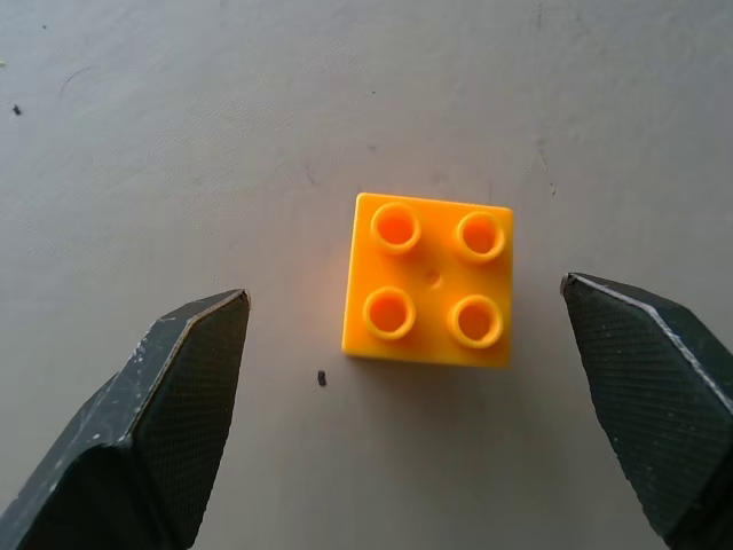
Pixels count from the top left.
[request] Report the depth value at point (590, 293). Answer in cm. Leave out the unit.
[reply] 9.2
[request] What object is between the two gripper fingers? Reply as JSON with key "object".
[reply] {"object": "toy building block"}
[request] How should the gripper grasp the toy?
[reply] Close evenly on its left and right sides.
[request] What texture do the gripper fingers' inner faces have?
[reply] Their inner faces have a fine, grid-like ridged texture.
